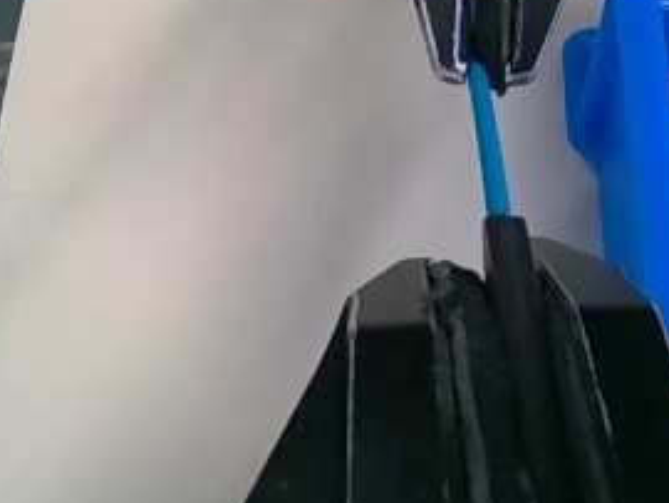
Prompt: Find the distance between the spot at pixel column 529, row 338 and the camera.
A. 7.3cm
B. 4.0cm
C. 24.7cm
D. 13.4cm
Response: A

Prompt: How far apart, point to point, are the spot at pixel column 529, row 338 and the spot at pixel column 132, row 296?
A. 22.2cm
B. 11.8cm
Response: A

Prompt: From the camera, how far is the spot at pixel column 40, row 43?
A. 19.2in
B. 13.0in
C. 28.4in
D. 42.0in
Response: B

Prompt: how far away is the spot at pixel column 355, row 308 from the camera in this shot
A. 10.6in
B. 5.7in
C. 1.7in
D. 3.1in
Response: D

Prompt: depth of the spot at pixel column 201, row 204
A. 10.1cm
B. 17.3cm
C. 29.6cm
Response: C

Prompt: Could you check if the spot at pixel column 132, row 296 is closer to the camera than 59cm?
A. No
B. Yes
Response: B

